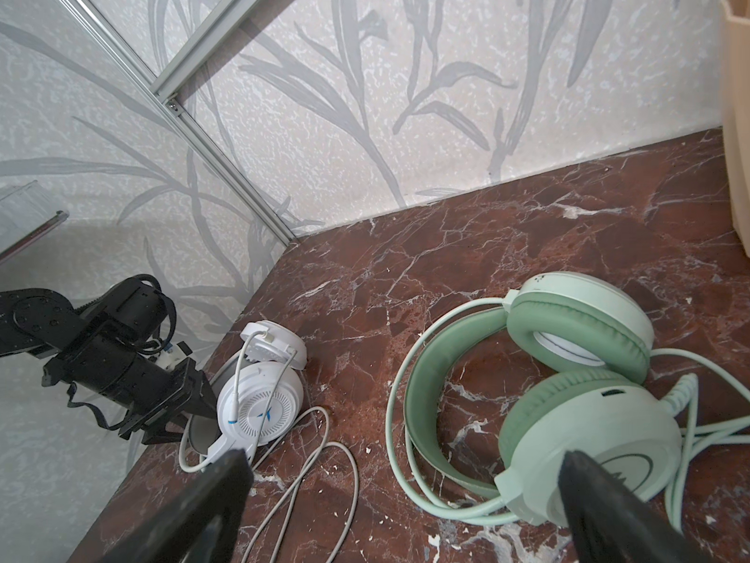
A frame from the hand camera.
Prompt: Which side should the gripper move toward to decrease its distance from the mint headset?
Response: Right

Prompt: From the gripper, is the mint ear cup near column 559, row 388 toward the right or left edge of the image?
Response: Right

